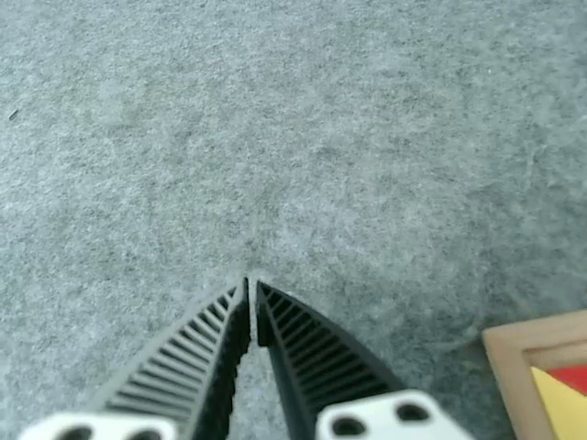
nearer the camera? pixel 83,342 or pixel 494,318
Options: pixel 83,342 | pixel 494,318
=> pixel 494,318
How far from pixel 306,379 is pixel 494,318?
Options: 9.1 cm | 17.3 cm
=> 9.1 cm
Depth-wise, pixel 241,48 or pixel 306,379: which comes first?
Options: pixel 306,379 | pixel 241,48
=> pixel 306,379
